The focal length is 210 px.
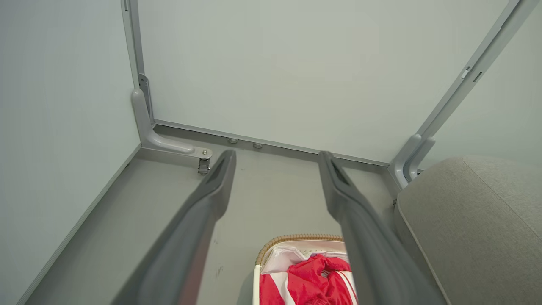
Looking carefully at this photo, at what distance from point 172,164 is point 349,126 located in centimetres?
66.2

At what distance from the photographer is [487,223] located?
401 millimetres

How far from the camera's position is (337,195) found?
90mm

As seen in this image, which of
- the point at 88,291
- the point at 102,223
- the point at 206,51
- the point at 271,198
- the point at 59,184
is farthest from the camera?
the point at 271,198

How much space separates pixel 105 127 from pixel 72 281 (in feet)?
1.15

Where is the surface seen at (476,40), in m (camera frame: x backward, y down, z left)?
(-0.572, -0.361, -0.613)

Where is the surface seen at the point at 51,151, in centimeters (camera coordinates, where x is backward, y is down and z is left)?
(-33.9, -1.8, 38.4)

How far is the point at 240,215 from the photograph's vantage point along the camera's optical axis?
646mm

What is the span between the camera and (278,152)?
0.92 meters

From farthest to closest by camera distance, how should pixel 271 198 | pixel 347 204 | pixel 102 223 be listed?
pixel 271 198
pixel 102 223
pixel 347 204

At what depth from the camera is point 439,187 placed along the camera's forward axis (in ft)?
1.71

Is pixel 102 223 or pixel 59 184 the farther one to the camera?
pixel 102 223

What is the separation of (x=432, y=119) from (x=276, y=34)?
2.106 ft

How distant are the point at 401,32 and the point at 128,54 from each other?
29.34 inches

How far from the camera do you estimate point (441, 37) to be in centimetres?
57.4

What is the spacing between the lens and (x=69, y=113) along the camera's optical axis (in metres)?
0.36

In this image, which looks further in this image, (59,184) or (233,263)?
(233,263)

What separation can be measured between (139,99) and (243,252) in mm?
514

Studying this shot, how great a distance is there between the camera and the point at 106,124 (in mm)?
477

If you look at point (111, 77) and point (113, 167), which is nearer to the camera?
point (111, 77)

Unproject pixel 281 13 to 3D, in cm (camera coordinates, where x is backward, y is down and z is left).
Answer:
(-55.0, -40.3, -2.9)

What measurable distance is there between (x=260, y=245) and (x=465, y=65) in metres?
0.85

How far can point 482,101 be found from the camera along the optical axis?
2.277 ft
